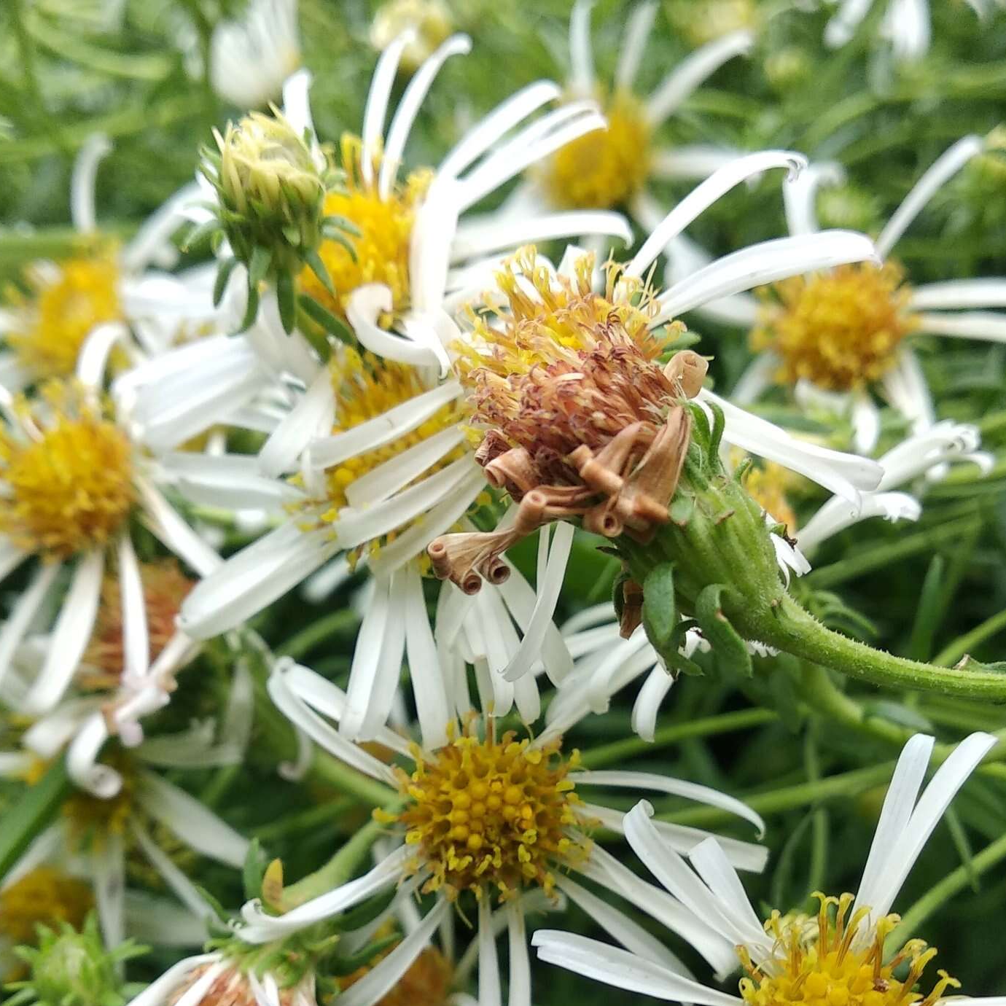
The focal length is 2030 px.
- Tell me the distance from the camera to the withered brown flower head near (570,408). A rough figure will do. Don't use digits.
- nine centimetres
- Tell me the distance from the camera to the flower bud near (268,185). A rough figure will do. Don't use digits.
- ten centimetres
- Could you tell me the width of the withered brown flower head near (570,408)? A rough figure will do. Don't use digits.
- one centimetre
